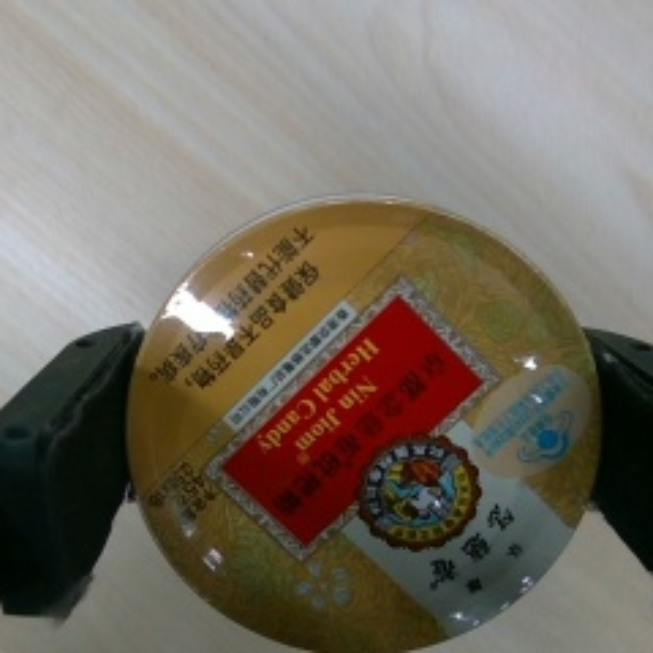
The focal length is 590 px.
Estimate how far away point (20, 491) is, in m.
0.06
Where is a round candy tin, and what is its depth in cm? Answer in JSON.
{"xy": [365, 420], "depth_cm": 7.4}
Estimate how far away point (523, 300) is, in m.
0.07
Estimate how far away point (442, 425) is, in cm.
7.4
